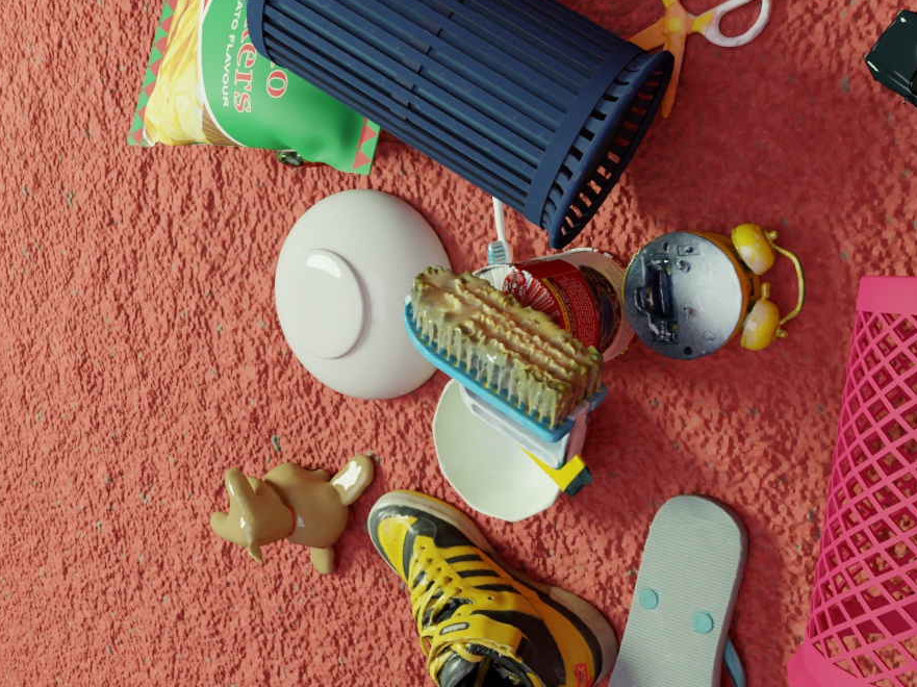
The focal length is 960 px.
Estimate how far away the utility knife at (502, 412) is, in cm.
67.0
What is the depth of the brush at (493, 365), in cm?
57.7
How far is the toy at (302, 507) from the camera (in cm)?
82.7
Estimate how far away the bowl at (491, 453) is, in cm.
71.2
